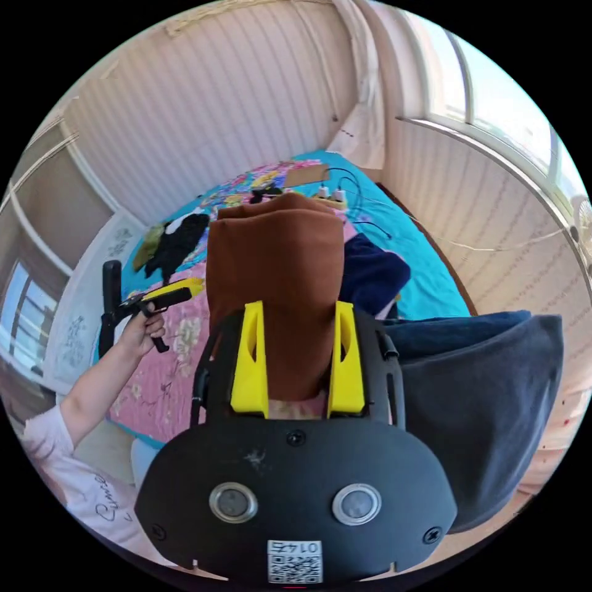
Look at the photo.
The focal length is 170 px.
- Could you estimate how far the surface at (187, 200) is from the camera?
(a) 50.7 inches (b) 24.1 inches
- (a)
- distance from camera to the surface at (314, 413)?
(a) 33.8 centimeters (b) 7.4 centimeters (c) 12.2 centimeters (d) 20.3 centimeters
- (a)
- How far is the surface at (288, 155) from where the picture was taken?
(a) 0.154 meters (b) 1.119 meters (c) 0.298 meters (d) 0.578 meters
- (b)
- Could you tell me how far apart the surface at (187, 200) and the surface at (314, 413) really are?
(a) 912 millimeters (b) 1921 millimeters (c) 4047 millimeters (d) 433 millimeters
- (b)
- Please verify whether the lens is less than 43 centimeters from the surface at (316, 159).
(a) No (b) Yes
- (a)
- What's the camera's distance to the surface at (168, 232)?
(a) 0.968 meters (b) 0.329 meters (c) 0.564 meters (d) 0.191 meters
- (a)
